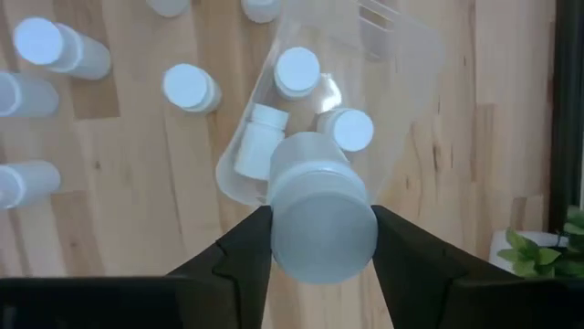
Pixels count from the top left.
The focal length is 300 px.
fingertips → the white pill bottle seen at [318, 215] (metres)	0.016
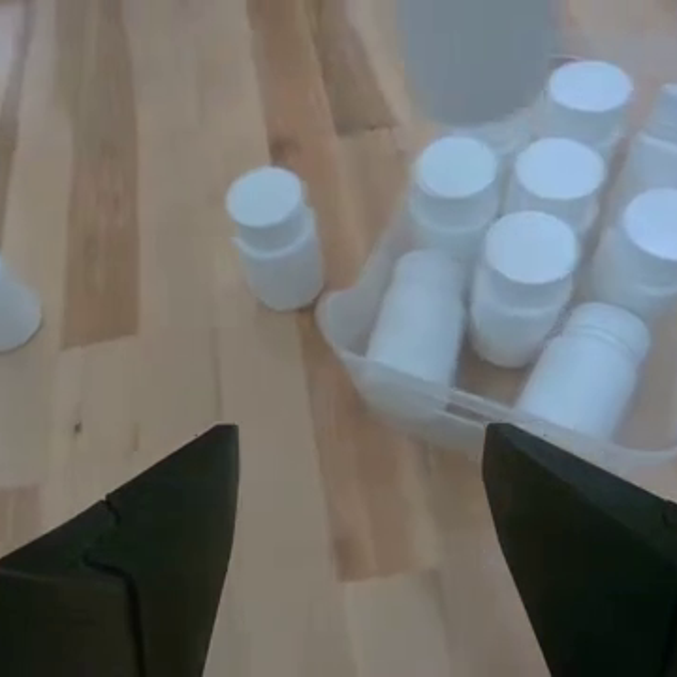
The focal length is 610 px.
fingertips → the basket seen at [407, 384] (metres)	0.139
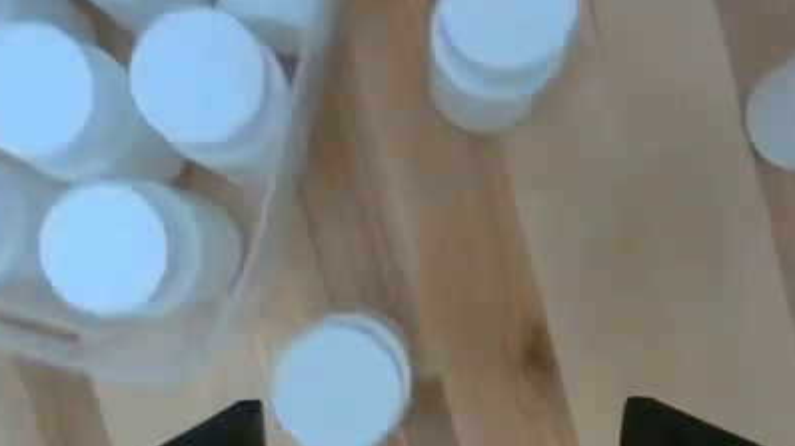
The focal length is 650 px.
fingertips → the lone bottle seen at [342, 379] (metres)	0.070
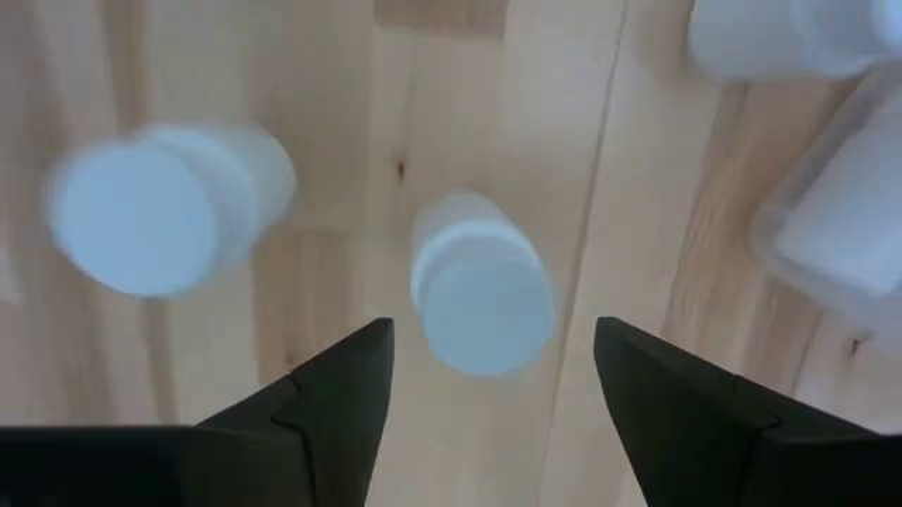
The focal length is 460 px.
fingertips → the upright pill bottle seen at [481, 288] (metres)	0.013
